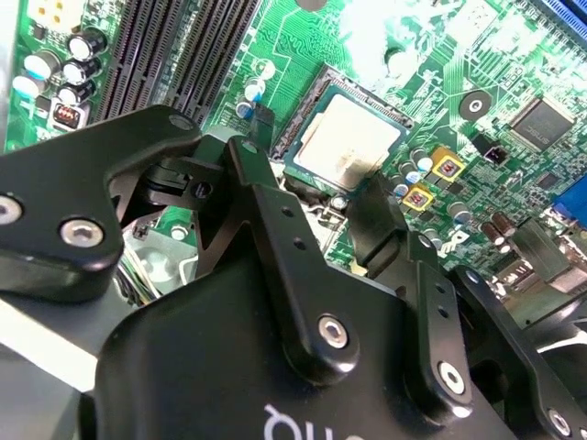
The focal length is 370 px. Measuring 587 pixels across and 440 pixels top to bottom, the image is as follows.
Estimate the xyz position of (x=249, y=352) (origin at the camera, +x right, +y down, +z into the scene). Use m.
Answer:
(-0.007, 0.024, 0.064)

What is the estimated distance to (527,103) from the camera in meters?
0.14

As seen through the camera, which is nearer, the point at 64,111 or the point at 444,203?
the point at 64,111

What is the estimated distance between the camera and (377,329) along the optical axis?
3.23 inches

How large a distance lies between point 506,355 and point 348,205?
86mm

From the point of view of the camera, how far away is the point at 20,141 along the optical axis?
148 millimetres

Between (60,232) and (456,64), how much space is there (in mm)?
134

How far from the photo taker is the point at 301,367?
0.209ft

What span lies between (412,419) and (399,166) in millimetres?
108

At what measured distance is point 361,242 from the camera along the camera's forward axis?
14.4 cm

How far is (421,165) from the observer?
148mm

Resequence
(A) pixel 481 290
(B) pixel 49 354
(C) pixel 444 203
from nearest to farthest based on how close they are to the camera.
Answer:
1. (B) pixel 49 354
2. (A) pixel 481 290
3. (C) pixel 444 203

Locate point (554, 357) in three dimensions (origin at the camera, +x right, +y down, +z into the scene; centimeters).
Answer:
(10.5, 5.5, 14.4)

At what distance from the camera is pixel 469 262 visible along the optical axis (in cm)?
19.4

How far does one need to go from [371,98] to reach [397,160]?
3.1 centimetres

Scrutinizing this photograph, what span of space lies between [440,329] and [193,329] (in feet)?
0.19

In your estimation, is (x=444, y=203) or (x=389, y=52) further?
(x=444, y=203)

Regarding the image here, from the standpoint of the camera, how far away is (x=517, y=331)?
111 mm

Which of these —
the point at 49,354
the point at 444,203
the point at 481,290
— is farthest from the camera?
the point at 444,203

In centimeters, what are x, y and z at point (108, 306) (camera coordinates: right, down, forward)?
(-3.4, 1.6, 6.7)

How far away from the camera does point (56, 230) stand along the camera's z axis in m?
0.06
